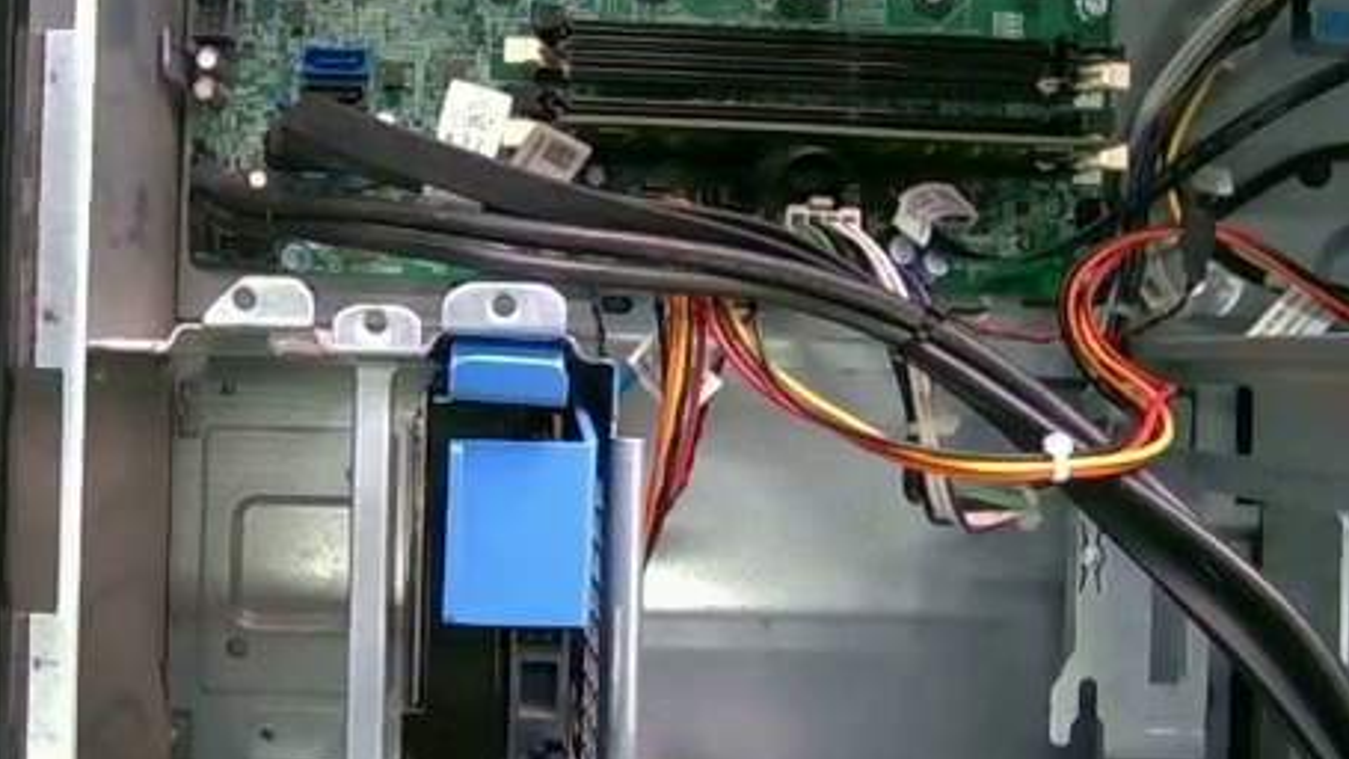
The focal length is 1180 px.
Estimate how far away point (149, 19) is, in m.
0.259
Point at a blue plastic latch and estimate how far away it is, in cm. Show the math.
Pixel: (487, 372)
Edge pixels: (449, 370), (567, 377)
Size in pixels = √((567 - 449)² + (377 - 370)²) = 118 px
True size ≈ 1.6 cm
Depth = focal length · true size / size in pixels = 1180 · 1.6 / 118 = 16.0 cm
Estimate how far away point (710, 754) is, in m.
0.323
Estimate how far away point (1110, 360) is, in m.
0.267
